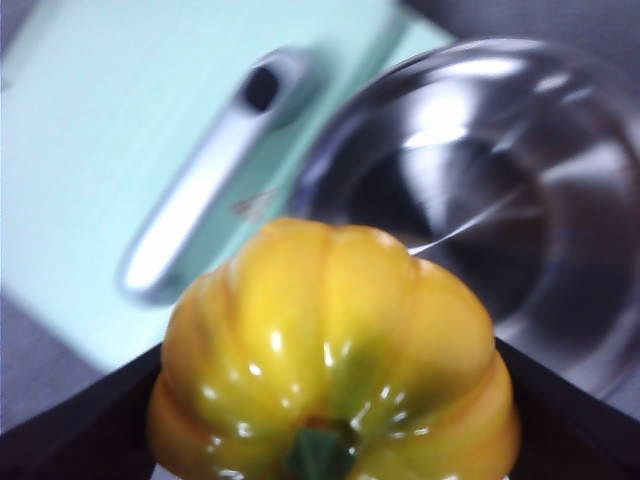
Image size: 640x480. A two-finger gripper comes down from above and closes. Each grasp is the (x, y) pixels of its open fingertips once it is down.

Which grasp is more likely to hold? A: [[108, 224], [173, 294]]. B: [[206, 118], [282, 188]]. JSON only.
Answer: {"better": "B", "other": "off_balance"}

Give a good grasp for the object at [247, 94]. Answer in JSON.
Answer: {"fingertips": [[192, 139], [258, 215]]}

